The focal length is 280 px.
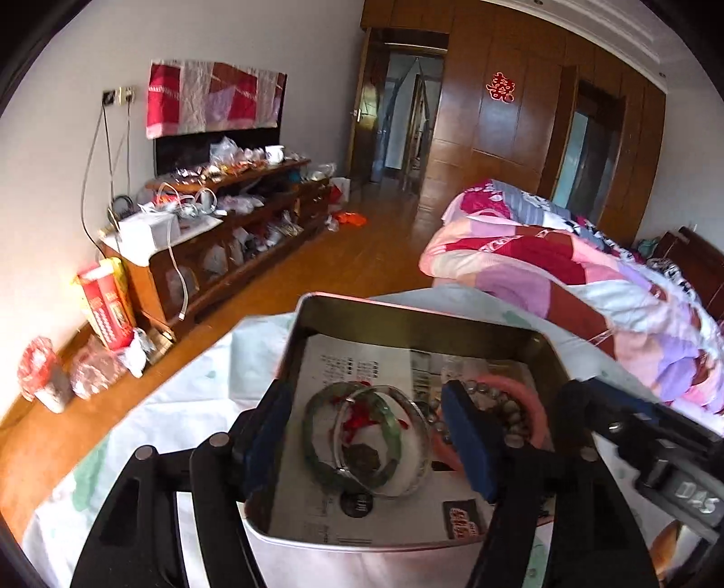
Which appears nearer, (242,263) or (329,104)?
(242,263)

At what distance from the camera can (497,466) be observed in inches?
2.49

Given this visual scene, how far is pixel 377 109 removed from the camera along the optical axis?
2834 millimetres

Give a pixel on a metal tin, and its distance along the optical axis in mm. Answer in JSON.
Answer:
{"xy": [407, 321], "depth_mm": 199}

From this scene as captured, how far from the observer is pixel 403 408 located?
171 millimetres

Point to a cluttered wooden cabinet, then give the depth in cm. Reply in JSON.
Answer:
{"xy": [226, 240], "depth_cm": 105.7}

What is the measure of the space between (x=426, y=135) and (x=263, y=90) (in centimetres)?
276.2

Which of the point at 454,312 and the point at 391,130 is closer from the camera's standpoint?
the point at 454,312

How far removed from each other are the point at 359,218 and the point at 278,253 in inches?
36.40

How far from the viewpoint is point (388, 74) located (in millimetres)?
2754

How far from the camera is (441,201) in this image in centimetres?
273.7

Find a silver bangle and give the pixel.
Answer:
(418, 423)

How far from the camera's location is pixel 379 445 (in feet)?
0.492

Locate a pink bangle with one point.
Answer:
[534,398]

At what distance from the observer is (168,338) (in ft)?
2.903

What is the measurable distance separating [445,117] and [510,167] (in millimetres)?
827

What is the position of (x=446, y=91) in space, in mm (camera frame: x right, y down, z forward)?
(817, -2208, 2035)

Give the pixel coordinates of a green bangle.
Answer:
(316, 448)

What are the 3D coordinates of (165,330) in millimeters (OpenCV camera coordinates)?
(-761, 70, 866)

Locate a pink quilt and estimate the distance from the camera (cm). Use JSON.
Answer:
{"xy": [565, 272], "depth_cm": 57.2}

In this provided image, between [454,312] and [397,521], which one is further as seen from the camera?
[454,312]

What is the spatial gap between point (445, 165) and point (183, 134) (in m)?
2.456

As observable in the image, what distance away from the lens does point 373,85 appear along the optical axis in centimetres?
243.8
